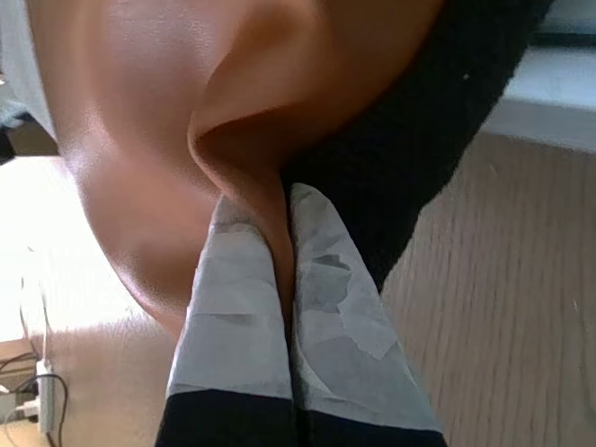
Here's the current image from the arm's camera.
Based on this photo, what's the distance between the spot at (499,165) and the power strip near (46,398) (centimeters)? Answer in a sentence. It's about 140.5 centimeters.
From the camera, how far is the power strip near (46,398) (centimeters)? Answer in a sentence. I'd estimate 139.7 centimeters.
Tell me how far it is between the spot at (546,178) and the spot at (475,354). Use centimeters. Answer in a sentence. It comes to 10.0 centimeters.
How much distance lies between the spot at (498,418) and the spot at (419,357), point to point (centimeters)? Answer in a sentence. I'd say 5.6 centimeters.
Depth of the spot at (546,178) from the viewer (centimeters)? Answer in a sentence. The camera is 28.1 centimeters from the spot at (546,178).
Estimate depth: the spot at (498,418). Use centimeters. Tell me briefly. Maybe 31.2 centimeters.
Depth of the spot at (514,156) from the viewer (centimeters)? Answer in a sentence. The camera is 29.3 centimeters from the spot at (514,156).
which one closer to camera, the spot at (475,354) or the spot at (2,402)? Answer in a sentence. That's the spot at (475,354).
